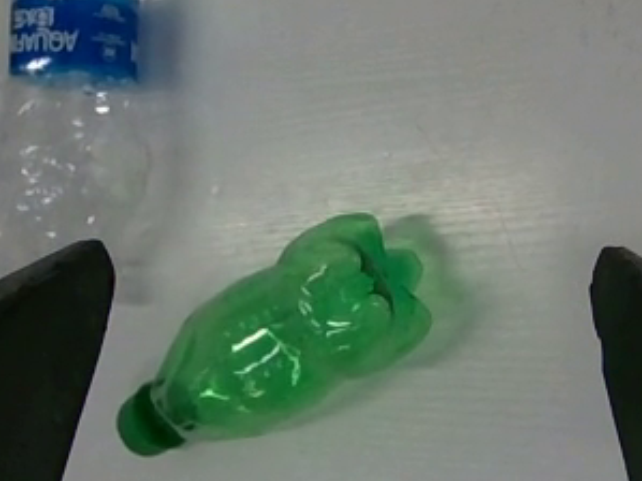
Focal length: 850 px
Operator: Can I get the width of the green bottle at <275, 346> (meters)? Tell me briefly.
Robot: The green bottle at <275, 346> has a width of 0.058 meters.
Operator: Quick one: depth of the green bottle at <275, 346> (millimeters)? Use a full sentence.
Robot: Along the camera's viewing axis, the green bottle at <275, 346> is 318 millimeters out.
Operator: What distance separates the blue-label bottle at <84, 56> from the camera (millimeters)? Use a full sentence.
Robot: Seen from the camera, the blue-label bottle at <84, 56> lies at a depth of 366 millimeters.
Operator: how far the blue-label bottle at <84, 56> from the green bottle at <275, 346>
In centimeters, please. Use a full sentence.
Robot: The distance of the blue-label bottle at <84, 56> from the green bottle at <275, 346> is about 15.3 centimeters.
